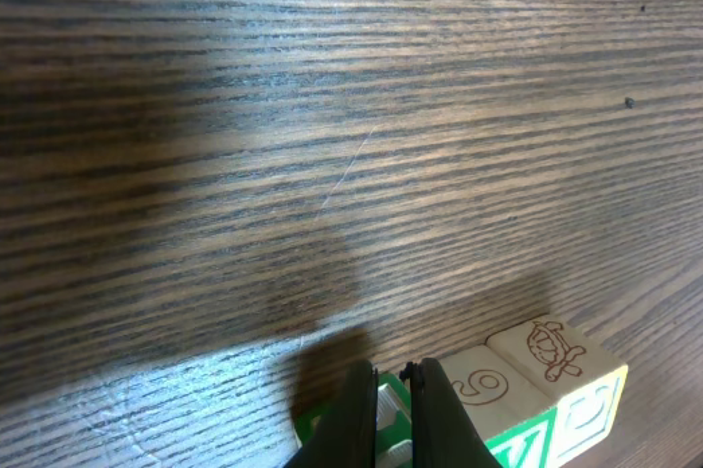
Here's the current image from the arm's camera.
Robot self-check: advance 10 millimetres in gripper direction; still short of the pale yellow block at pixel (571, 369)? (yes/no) yes
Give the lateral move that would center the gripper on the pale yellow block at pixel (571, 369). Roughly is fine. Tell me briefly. About 53 millimetres right, I think.
